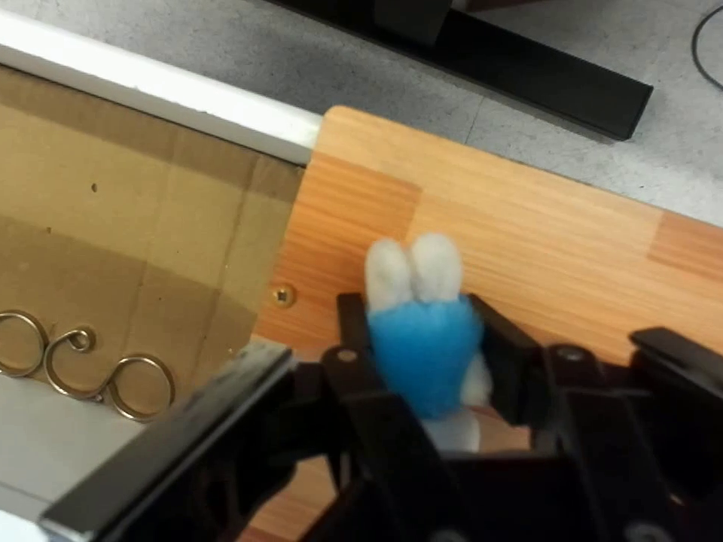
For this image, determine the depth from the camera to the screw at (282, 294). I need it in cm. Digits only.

17.6

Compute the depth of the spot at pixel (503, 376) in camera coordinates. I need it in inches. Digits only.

5.4

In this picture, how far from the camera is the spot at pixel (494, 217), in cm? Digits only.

17.4

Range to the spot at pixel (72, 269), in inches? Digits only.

10.8

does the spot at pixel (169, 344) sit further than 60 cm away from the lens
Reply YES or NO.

NO

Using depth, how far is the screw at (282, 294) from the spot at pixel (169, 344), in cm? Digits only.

13.0

